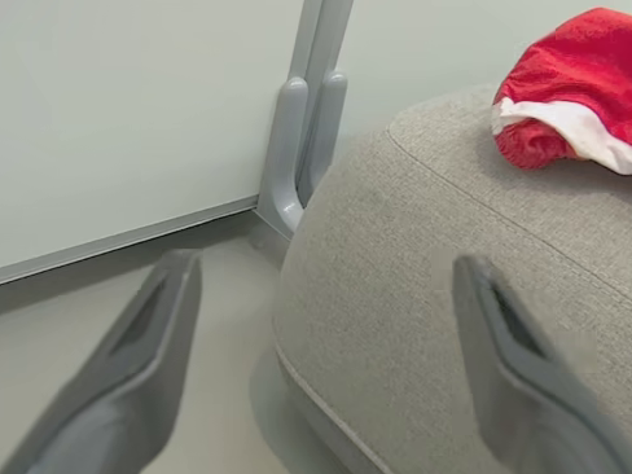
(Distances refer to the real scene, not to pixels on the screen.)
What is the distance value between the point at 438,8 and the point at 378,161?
0.47 meters

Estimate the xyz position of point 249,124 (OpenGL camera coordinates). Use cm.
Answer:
(-7.5, 12.8, -72.1)

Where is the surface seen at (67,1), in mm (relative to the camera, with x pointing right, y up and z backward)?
(-196, 187, -497)

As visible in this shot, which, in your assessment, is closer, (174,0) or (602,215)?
(602,215)

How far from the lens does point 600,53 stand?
0.38 meters

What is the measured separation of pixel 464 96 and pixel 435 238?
0.15m

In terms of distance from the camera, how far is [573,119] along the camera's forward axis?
376mm

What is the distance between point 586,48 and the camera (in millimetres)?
385

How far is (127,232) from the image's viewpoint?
68.5 cm

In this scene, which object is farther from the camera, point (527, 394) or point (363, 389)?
point (363, 389)

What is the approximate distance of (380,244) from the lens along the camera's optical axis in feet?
1.43

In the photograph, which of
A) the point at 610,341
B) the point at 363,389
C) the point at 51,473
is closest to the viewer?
the point at 51,473

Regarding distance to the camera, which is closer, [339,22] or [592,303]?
[592,303]

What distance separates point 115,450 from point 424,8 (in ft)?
2.70

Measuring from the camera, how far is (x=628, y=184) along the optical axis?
15.85 inches

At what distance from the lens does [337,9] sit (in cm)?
71.3

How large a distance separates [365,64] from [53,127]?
1.330 ft

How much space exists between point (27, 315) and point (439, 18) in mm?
628

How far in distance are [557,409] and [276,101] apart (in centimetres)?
68.3

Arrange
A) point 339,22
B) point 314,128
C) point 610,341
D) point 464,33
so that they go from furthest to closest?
point 464,33
point 314,128
point 339,22
point 610,341

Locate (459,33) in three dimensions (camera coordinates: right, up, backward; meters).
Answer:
(0.204, 0.290, -0.899)

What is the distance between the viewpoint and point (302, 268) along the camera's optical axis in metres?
0.50

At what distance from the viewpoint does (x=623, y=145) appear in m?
0.38
